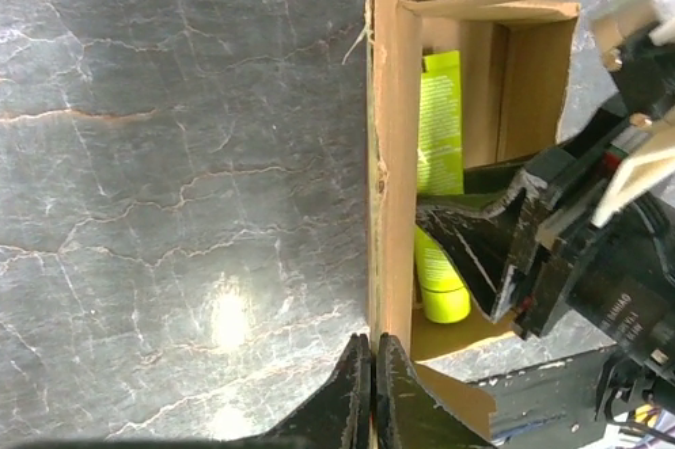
Input: How far is the fingertip position from the box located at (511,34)?
1) 14.4 centimetres
2) 23.1 centimetres
3) 37.2 centimetres
Output: 2
